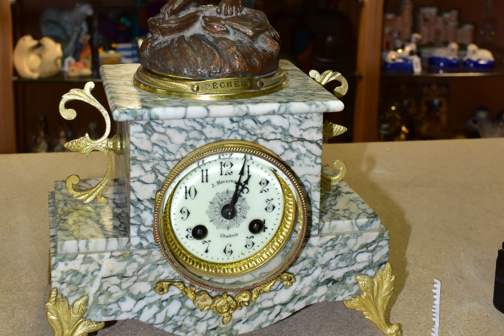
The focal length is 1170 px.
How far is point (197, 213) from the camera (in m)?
0.983
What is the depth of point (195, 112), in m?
0.971
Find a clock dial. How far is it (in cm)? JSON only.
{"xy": [229, 214], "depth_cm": 98.4}
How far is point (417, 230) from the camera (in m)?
1.164
